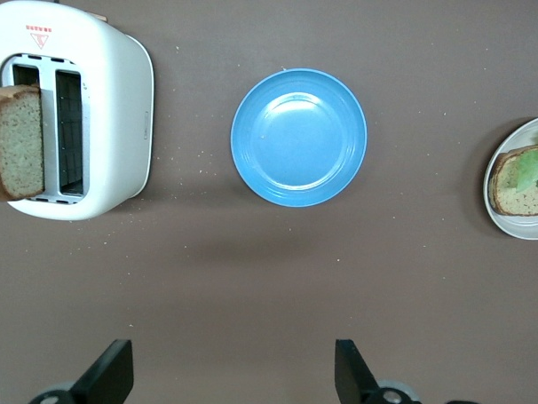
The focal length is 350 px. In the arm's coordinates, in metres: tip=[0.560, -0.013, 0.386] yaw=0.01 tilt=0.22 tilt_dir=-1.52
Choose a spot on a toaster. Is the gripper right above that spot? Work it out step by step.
Toaster: at (103, 106)
Going straight down, the gripper lands at: (247, 184)
Offset right in the image: about -0.145 m
Offset up in the image: about 0.113 m
Image right, in the arm's axes = (cos(yaw), sin(yaw)) = (cos(0.01), sin(0.01)) = (1.000, 0.010)
Image up, in the arm's axes = (-sin(yaw), cos(yaw)) = (-0.010, 1.000)
Move = offset right * image right + offset up * image up = -0.145 * (1.000, 0.010) + 0.113 * (-0.010, 1.000) = (-0.146, 0.112) m
Goal = tip + move = (0.560, -0.013) + (-0.146, 0.112) = (0.414, 0.099) m
Distance to move = sqrt((-0.146)^2 + 0.112^2) = 0.184 m
Lined up (within 0.02 m)? 0.184 >= 0.02, so no
